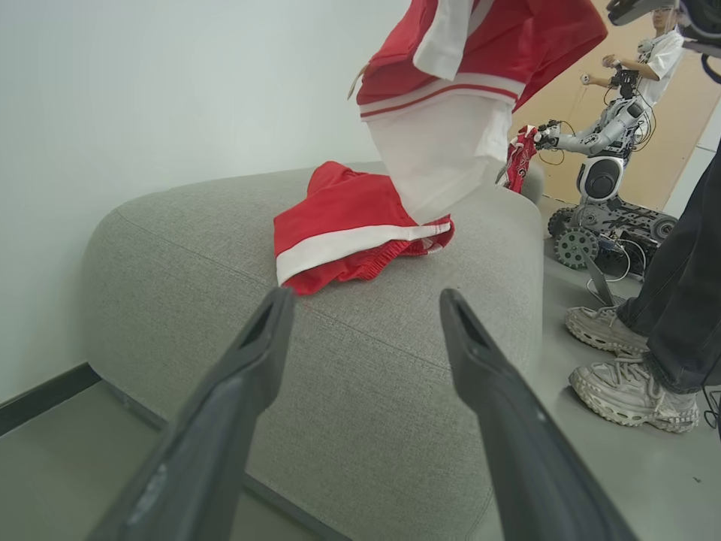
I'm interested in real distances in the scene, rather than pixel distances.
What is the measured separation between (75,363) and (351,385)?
19.52 inches

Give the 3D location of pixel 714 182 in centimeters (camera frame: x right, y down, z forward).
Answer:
(63.2, -15.9, 62.3)

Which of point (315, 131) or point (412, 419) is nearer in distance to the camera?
point (412, 419)

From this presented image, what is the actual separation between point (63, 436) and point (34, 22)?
1.668ft

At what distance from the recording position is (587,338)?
1.055m

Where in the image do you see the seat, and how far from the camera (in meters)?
[196, 247], 0.388 meters

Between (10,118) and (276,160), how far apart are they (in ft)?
1.460

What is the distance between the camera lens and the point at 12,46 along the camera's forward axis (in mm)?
349

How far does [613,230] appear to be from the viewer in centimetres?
169.1

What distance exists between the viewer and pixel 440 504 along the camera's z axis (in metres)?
0.313

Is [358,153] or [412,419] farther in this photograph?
[358,153]

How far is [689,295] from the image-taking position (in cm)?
69.1

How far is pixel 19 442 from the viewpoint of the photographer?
1.509ft

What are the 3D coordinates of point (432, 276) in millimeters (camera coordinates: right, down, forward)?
(79, 7, 396)

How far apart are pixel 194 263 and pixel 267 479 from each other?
0.816ft

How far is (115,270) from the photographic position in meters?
0.406

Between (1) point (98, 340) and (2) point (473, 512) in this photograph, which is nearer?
(2) point (473, 512)

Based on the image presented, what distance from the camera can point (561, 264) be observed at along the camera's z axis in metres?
1.675
